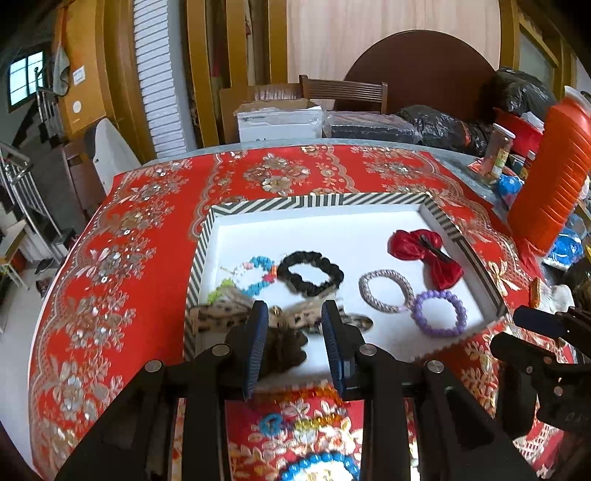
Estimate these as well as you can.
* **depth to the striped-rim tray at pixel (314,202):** 305 mm
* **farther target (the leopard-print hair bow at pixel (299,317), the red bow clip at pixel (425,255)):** The red bow clip
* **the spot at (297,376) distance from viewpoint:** 175 mm
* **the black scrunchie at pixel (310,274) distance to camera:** 252 mm
